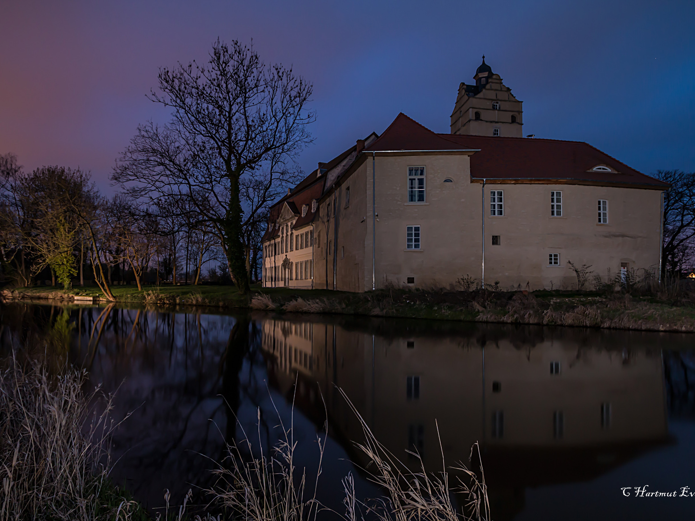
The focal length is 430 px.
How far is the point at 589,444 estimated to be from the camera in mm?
4182

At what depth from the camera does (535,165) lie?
27.2 meters

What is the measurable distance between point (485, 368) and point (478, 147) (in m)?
24.2

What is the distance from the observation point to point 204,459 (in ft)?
12.5

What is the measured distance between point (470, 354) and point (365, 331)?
4.76 m

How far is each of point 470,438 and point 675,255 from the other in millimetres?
46673

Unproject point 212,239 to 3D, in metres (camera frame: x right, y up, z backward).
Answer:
(-13.08, 1.99, -42.05)

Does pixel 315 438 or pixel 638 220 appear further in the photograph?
pixel 638 220

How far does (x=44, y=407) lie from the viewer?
11.7 ft

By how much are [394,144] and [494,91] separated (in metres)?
29.3

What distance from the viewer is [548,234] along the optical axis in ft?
84.6

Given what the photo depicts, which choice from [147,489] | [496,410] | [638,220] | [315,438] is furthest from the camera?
[638,220]

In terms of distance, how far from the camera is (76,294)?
33.8 meters

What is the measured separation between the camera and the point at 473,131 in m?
46.5

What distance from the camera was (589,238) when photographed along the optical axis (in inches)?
1033

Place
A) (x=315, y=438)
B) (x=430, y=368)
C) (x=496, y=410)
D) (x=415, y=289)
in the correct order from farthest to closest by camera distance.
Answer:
(x=415, y=289) → (x=430, y=368) → (x=496, y=410) → (x=315, y=438)

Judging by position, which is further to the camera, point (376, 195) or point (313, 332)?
point (376, 195)

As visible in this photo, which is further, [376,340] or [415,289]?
[415,289]

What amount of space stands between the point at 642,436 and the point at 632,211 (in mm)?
27582

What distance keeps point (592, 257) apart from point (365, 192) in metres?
14.4

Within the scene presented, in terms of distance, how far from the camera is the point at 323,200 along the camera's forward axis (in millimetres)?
36092

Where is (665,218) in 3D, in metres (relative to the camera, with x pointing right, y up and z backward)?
(28.80, 3.78, -39.25)

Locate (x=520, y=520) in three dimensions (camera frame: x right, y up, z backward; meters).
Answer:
(1.12, -1.69, -2.81)
